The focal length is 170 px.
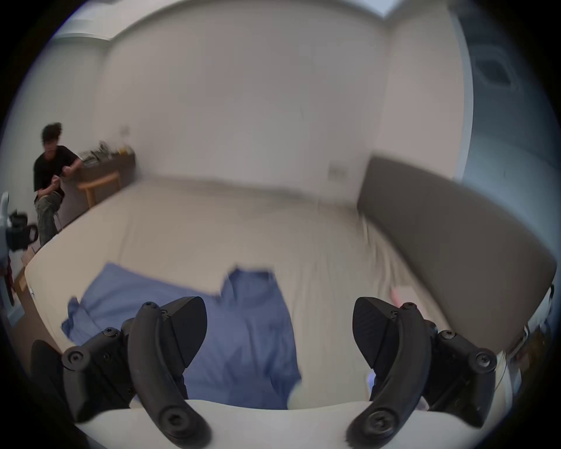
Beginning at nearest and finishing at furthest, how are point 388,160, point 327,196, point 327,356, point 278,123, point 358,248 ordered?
point 327,356
point 358,248
point 388,160
point 278,123
point 327,196

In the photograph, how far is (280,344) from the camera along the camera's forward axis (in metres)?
0.349

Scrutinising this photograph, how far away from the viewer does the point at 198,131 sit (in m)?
1.147

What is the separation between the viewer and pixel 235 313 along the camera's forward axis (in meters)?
0.405

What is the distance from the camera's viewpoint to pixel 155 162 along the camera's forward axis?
4.106 ft

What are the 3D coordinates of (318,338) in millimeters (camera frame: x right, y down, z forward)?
(104, 309, 376)

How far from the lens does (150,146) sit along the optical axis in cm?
116.5

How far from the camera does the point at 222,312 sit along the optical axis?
40.1cm

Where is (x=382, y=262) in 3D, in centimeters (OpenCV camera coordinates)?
(50.9, 19.0, 71.7)

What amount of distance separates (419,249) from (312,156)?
1.027m

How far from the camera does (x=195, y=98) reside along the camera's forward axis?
0.998m

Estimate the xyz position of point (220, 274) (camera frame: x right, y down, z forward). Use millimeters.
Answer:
(-203, 167, 519)

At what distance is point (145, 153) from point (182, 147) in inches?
18.88

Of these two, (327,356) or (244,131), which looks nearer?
(327,356)

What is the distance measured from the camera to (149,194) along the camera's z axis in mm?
945

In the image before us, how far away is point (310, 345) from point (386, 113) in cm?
160.9

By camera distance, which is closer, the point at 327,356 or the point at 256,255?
the point at 327,356

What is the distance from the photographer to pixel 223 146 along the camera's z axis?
4.014ft

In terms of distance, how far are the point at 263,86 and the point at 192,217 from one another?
110.0 centimetres

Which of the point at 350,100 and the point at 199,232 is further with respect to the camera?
the point at 350,100

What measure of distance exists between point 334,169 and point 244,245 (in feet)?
3.409

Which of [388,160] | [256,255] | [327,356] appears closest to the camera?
[327,356]

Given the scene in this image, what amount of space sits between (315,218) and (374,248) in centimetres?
40.4
